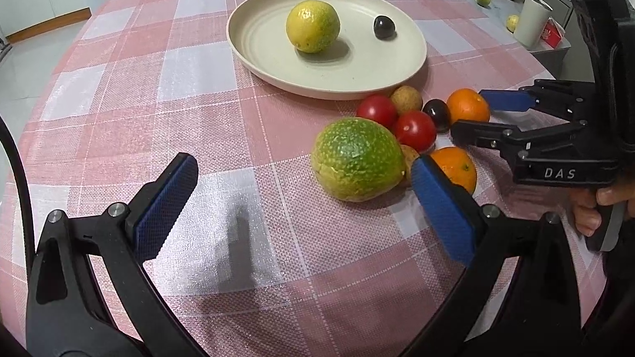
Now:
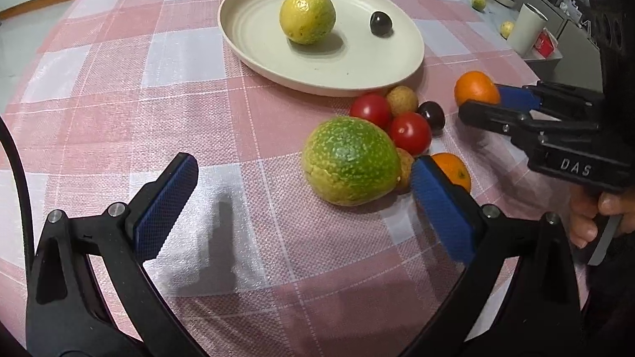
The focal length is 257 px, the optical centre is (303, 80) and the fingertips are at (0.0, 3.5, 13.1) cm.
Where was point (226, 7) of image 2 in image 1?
[233, 21]
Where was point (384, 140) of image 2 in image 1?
[387, 137]
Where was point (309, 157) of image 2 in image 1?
[317, 156]
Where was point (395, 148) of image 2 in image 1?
[399, 145]
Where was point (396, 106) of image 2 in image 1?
[400, 105]
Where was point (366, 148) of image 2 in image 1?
[369, 145]
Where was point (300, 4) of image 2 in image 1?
[305, 16]
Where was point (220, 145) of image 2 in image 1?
[234, 151]
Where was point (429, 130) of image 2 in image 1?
[433, 127]
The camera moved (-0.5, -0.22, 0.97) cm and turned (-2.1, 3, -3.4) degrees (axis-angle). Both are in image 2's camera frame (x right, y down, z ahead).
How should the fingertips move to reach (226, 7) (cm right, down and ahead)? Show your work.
Same point in image 1: (233, 21)
Lens distortion: small
Corrected for the turn = (233, 21) rotated by (2.1, -3, 3.4) degrees = (222, 5)
Parallax in x = 222 - 226 = -4 px, too small to triangulate
Estimated depth: about 22.9 cm
Right of the camera: about -7.4 cm
Down from the camera: about -6.9 cm
From the fingertips = (right, down, depth) - fingertips = (-7.4, -6.9, 22.9) - (0.0, 3.5, 13.1) = (-7.4, -10.4, 9.8) cm
Between the fingers? no
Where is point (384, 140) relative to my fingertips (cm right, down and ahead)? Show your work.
Same point in image 1: (387, 137)
Lens distortion: too large to triangulate
Estimated depth: about 11.8 cm
Right of the camera: about 3.9 cm
Down from the camera: about 2.9 cm
From the fingertips = (right, down, depth) - fingertips = (3.9, 2.9, 11.8) - (0.0, 3.5, 13.1) = (3.9, -0.6, -1.3) cm
Between the fingers? maybe
